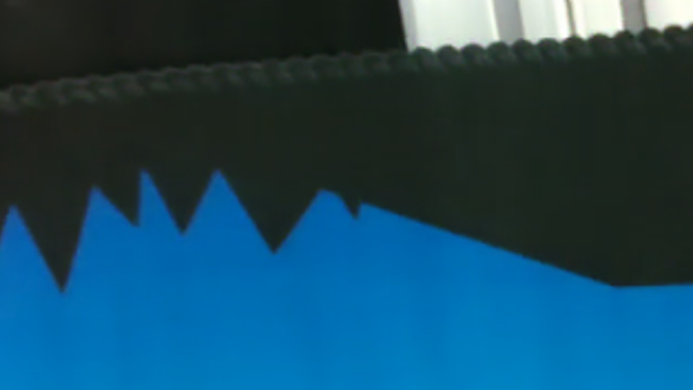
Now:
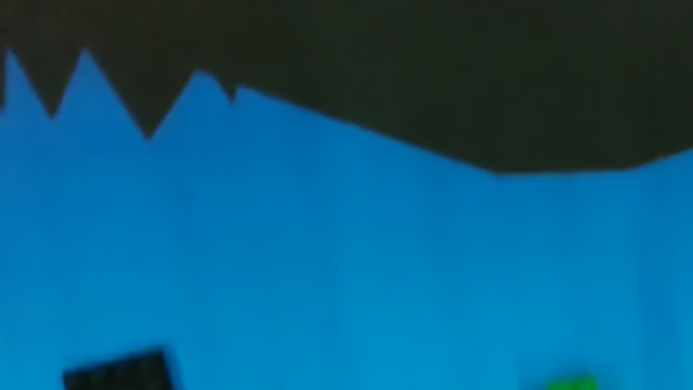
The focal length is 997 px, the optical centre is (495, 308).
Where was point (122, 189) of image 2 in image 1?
[245, 300]
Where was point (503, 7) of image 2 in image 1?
[619, 124]
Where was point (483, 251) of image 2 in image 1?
[598, 363]
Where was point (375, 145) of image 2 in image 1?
[491, 257]
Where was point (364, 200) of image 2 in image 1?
[479, 311]
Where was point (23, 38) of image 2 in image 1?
[159, 158]
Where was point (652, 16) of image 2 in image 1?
out of view
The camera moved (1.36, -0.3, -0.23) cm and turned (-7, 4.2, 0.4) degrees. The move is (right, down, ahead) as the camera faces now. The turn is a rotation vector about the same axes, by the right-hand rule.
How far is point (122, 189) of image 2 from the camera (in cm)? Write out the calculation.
Match in image 1: (245, 300)
Lens distortion: small
Corrected for the turn = (245, 300) rotated by (7, -4.2, -0.4) degrees = (163, 178)
Parallax in x = 163 - 122 = 41 px
Pixels from centre = 163 - 495 = -332 px
Depth = (focal length · move right - pixels from centre · move ahead) / parallax = (997 · 1.36 - (-332) · (-0.23)) / 41 = (1355.92 - 76.36) / 41 = 1279.56 / 41 = 31.2 cm
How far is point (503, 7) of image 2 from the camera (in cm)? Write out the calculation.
Match in image 1: (619, 124)
Lens distortion: small
Corrected for the turn = (619, 124) rotated by (7, -4.2, -0.4) degrees = (546, -5)
Parallax in x = 546 - 503 = 43 px
Pixels from centre = 546 - 495 = 51 px
Depth = (focal length · move right - pixels from centre · move ahead) / parallax = (997 · 1.36 - 51 · (-0.23)) / 43 = (1355.92 - (-11.73)) / 43 = 1367.65 / 43 = 31.8 cm
